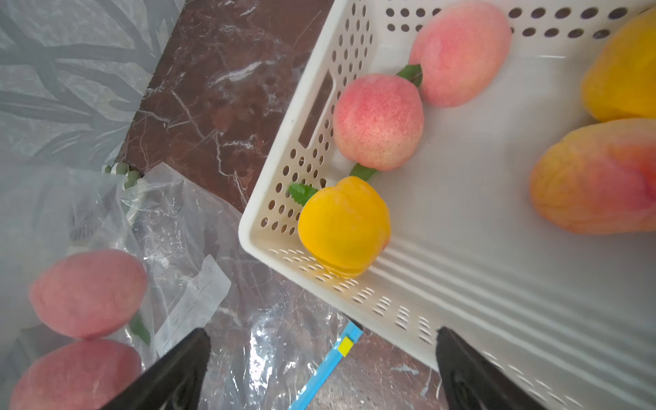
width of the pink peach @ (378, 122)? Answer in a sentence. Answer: In reality, the pink peach @ (378, 122) is 2.9 inches wide.
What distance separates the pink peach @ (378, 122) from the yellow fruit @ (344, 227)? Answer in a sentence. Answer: The distance of the pink peach @ (378, 122) from the yellow fruit @ (344, 227) is about 3.0 inches.
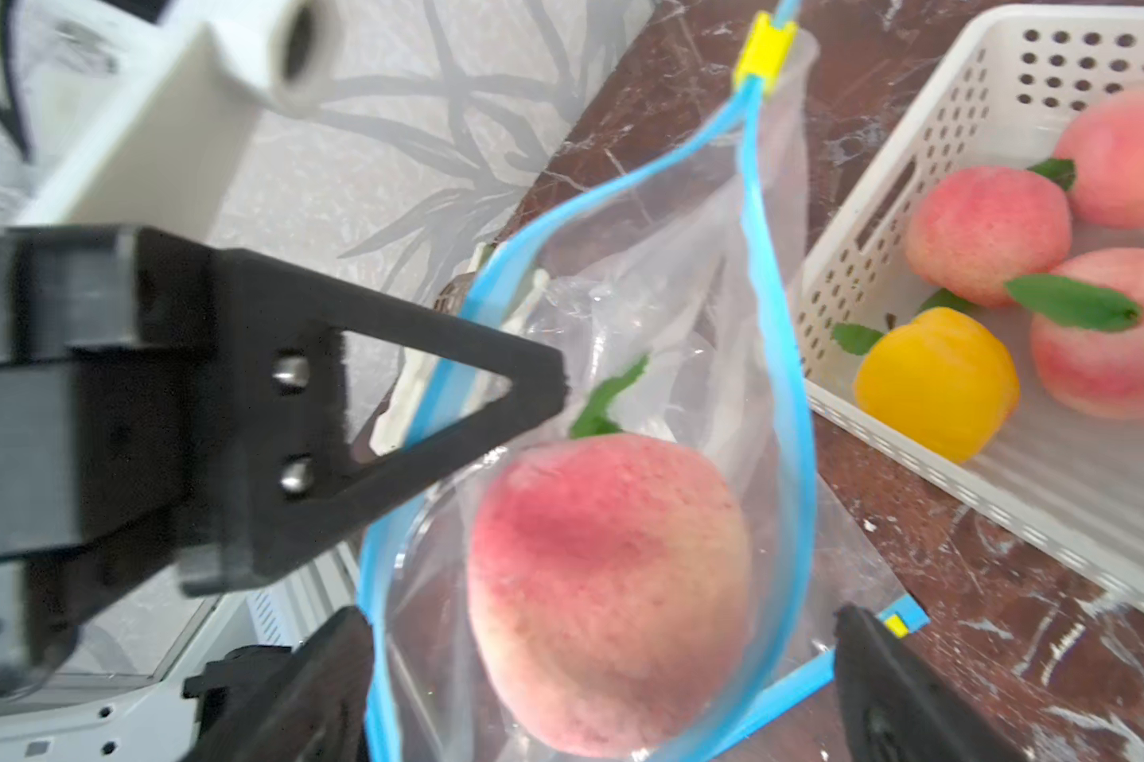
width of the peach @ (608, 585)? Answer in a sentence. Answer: In reality, the peach @ (608, 585) is 2.7 inches wide.
